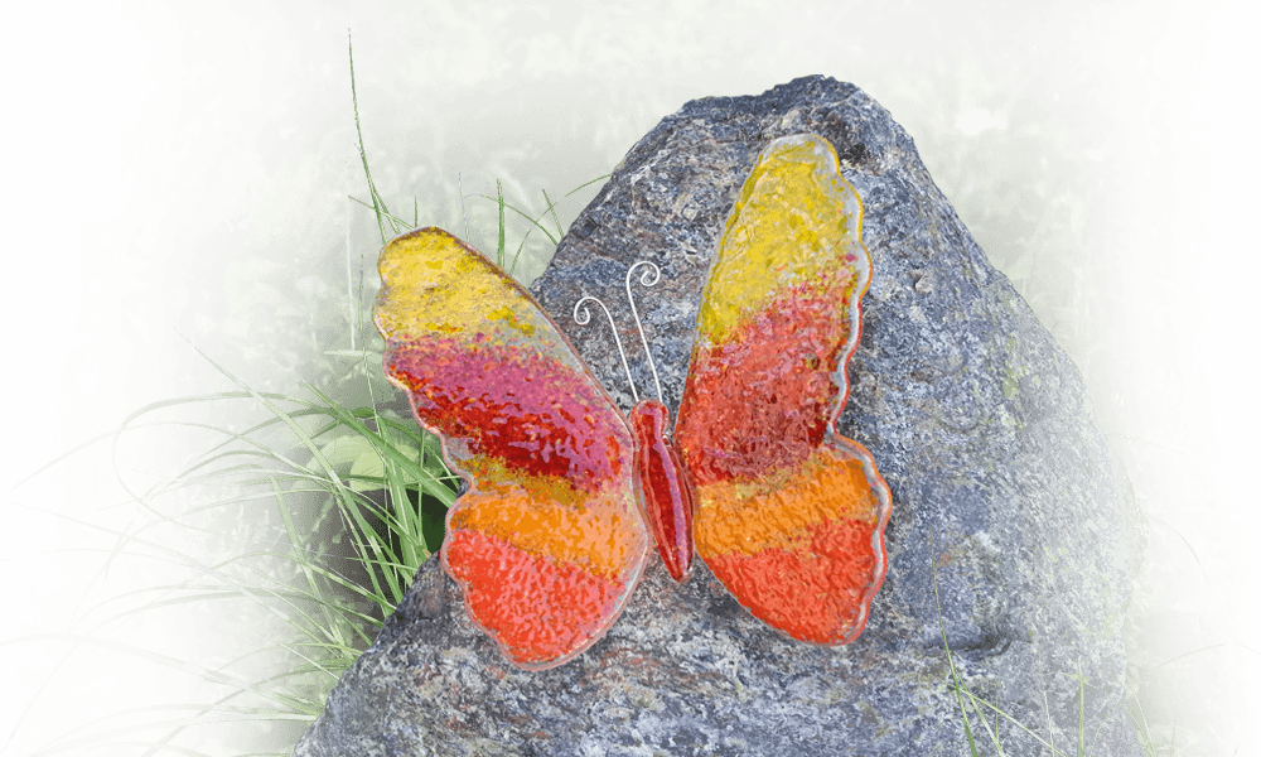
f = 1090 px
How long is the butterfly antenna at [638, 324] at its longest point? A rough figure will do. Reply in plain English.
It's about 9 centimeters long.
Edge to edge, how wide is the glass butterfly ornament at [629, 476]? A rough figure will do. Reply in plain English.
About 23 centimeters.
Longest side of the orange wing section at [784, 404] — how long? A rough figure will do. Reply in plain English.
26 centimeters or so.
